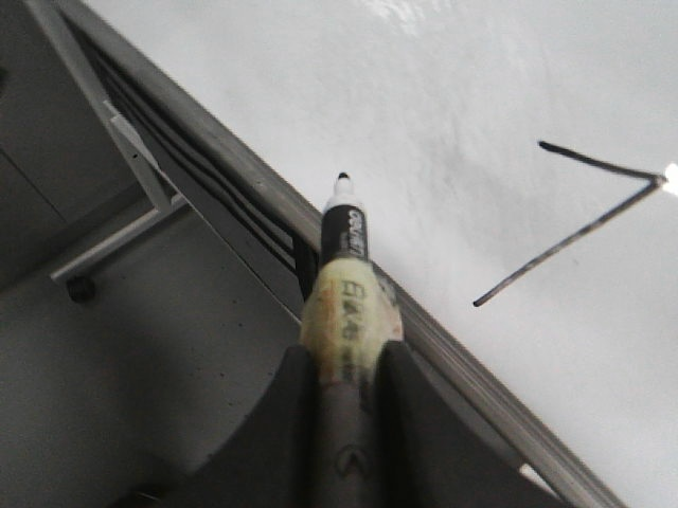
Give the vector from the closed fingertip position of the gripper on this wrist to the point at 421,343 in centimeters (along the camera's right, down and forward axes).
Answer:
(4.0, 2.1, 15.4)

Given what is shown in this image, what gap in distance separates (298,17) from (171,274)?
1.071m

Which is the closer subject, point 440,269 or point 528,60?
point 528,60

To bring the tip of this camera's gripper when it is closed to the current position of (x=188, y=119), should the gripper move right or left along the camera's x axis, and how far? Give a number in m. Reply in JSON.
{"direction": "left", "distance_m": 0.105}

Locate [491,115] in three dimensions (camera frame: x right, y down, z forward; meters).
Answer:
(0.066, -0.057, 0.233)

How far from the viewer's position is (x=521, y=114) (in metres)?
0.225

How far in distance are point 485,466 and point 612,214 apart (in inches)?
6.82

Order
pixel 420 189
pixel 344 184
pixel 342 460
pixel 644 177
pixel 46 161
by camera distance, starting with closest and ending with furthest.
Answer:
pixel 342 460, pixel 344 184, pixel 644 177, pixel 420 189, pixel 46 161

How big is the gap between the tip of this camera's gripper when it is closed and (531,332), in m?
0.147

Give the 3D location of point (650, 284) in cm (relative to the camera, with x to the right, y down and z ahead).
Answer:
(12.1, 1.6, 20.6)

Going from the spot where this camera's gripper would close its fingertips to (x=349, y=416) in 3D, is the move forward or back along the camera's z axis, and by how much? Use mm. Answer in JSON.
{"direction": "back", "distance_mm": 24}

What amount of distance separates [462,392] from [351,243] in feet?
0.503

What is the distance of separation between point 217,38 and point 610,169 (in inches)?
9.39

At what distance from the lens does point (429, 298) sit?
0.267 m

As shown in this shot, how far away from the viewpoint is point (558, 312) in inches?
9.02

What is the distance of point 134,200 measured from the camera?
128.5 cm

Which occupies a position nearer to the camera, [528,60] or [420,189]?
[528,60]

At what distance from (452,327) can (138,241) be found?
119.5 cm

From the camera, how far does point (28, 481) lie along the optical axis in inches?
40.22

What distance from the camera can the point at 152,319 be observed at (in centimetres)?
120.9

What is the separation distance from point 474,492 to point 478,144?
198mm

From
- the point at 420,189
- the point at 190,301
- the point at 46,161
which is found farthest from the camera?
the point at 190,301

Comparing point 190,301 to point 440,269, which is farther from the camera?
point 190,301

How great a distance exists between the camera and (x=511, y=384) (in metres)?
0.247

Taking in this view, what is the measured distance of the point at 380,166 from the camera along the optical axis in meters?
0.272

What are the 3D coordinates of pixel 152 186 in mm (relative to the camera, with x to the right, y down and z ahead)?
(-439, -129, 1194)

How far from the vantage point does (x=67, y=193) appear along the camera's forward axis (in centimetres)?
115.3
